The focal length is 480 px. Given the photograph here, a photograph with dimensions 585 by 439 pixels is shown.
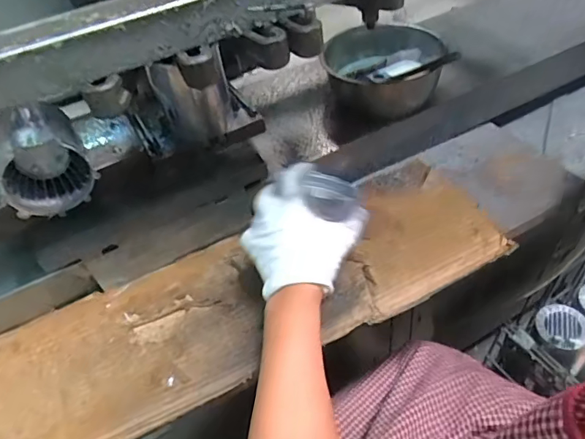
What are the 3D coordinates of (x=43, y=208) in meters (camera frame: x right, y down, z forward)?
(-0.283, -0.013, 0.560)

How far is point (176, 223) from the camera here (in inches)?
24.01

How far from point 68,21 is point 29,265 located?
0.951 feet

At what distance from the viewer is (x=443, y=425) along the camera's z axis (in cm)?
57.2

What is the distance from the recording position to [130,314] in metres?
0.586

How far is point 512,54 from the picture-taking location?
77.1cm

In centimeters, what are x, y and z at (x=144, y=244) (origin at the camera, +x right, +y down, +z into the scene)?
(-18.2, 3.2, 60.3)

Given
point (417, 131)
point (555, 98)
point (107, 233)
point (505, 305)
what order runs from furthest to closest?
point (505, 305)
point (555, 98)
point (417, 131)
point (107, 233)

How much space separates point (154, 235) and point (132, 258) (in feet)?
0.127

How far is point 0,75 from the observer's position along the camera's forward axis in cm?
37.0

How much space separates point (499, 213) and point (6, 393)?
2.034 feet

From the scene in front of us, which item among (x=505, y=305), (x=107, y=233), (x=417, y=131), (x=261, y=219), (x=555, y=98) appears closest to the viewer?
(x=261, y=219)

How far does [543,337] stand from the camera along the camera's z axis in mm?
781

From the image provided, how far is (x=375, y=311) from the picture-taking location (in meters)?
0.542

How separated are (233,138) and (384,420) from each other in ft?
1.367

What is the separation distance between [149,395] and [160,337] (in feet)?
0.229

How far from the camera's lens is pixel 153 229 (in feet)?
1.973

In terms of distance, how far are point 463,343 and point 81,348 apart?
972 mm

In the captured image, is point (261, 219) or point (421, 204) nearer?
point (261, 219)

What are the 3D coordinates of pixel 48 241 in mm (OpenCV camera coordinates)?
(-280, 26, 565)

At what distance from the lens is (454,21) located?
2.757ft

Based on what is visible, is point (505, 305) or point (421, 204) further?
point (505, 305)

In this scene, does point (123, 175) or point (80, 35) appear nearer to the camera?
point (80, 35)
